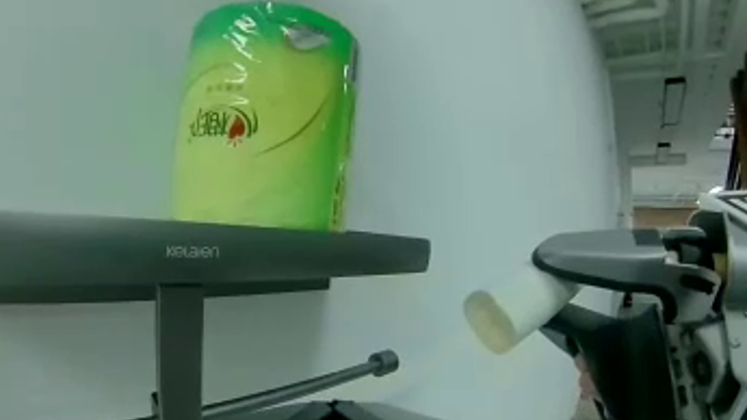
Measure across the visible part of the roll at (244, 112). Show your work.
Real span ~ 7.9 cm
Opposite edges: (180, 106), (353, 122)
Apparent span = sqrt((353 - 180)**2 + (122 - 106)**2) = 174 px
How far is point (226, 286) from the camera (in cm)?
20.0
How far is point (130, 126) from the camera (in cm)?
16.0
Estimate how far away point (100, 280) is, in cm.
8.4
